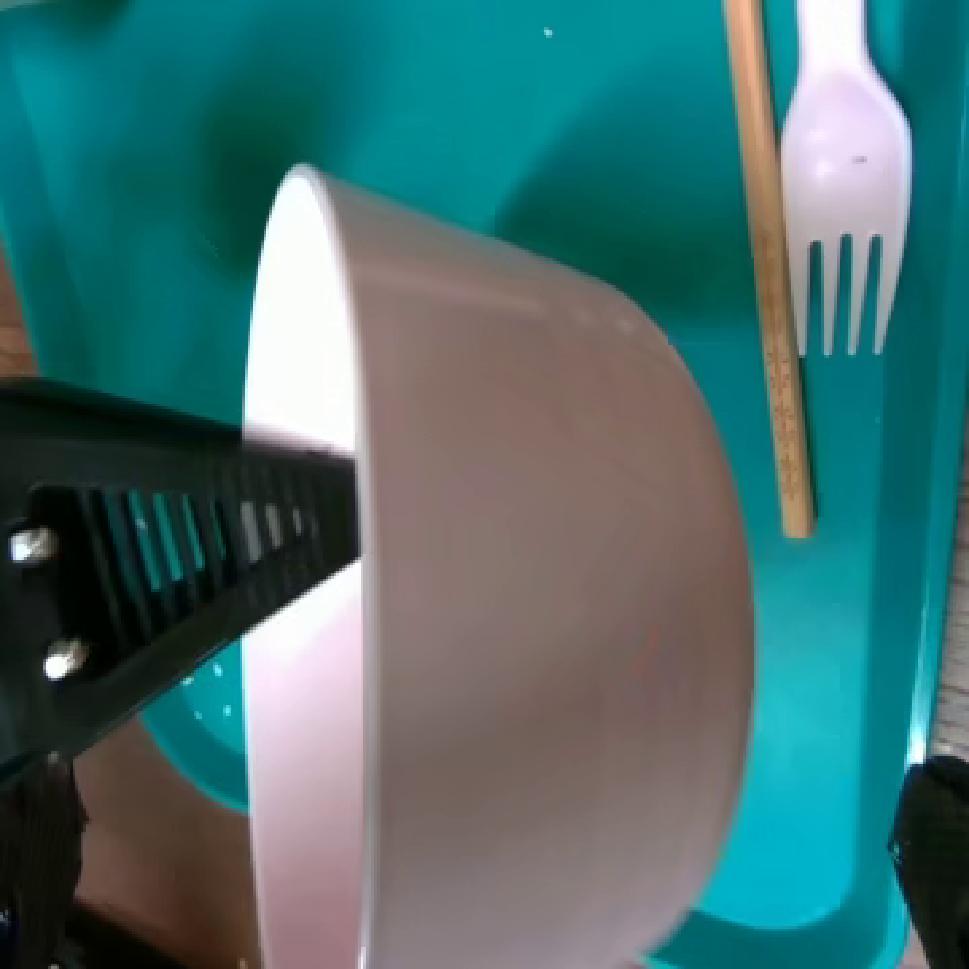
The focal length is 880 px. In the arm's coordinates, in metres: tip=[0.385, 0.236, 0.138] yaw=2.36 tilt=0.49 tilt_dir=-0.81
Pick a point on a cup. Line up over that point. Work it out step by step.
Cup: at (499, 685)
Spot straight below the gripper: (524, 748)
Error right in the picture ≈ -0.004 m
Error up in the picture ≈ 0.008 m
Picture right, in the arm's axes = (cos(yaw), sin(yaw)) = (cos(2.36), sin(2.36)) = (-0.710, 0.704)
Picture up, in the arm's axes = (-sin(yaw), cos(yaw)) = (-0.704, -0.710)
Move = error right * picture right + error up * picture up = -0.004 * (-0.710, 0.704) + 0.008 * (-0.704, -0.710) = (-0.003, -0.008) m
New position = tip + move = (0.385, 0.236) + (-0.003, -0.008) = (0.382, 0.228) m
Distance to move = sqrt((-0.003)^2 + (-0.008)^2) = 0.009 m
Lined up before the move (within 0.02 m)? 0.009 < 0.02, so yes
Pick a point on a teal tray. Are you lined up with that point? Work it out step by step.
Teal tray: at (523, 111)
Spot straight below the gripper: (524, 748)
Error right in the picture ≈ -0.065 m
Error up in the picture ≈ 0.068 m
Picture right, in the arm's axes = (cos(yaw), sin(yaw)) = (cos(2.36), sin(2.36)) = (-0.710, 0.704)
Picture up, in the arm's axes = (-sin(yaw), cos(yaw)) = (-0.704, -0.710)
Move = error right * picture right + error up * picture up = -0.065 * (-0.710, 0.704) + 0.068 * (-0.704, -0.710) = (-0.002, -0.094) m
New position = tip + move = (0.385, 0.236) + (-0.002, -0.094) = (0.383, 0.142) m
Distance to move = sqrt((-0.002)^2 + (-0.094)^2) = 0.094 m
Lined up (within 0.02 m)? 0.094 >= 0.02, so no
